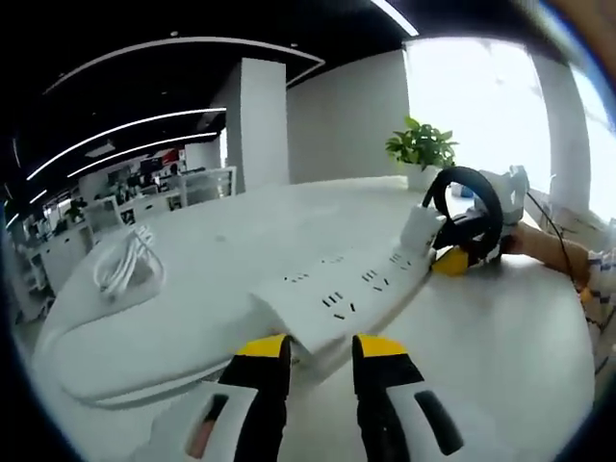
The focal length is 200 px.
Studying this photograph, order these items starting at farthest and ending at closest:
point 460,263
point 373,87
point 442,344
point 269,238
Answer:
point 373,87
point 269,238
point 460,263
point 442,344

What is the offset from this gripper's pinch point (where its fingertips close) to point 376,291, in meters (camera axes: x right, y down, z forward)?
(0.056, -0.005, 0.040)

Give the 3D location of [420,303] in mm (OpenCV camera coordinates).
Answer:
(97, 60, 162)

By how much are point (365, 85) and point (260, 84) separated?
4.224ft

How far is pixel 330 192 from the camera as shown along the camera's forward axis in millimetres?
651

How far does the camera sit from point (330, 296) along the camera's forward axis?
0.150m

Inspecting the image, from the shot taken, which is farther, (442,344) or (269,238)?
(269,238)

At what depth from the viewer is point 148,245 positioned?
281 mm

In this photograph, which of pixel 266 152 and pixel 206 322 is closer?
pixel 206 322

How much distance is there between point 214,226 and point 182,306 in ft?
0.782

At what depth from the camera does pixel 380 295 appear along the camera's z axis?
162 mm

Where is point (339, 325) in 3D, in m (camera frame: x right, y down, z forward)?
(0.017, 0.061, 0.133)

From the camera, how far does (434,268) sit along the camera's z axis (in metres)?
0.213

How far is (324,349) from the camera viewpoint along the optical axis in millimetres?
120

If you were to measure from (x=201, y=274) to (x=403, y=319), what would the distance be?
0.219m

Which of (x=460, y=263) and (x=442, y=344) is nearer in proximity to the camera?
(x=442, y=344)

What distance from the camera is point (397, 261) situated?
0.643 feet

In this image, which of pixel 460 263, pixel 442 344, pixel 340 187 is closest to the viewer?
pixel 442 344

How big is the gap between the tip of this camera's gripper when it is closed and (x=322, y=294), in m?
0.030

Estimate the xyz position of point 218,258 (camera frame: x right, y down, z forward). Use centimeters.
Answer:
(-12.9, 2.6, 24.7)

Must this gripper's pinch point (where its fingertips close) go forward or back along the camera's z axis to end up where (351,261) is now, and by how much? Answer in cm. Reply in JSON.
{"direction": "forward", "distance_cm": 6.3}

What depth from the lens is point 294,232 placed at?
0.332m

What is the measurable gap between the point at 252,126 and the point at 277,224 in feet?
7.460

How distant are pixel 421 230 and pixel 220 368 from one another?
232mm

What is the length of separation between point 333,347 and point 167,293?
0.181 m

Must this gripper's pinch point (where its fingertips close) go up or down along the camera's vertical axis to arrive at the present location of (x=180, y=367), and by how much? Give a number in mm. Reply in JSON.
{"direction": "down", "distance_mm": 41}

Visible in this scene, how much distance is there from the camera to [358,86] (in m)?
1.891
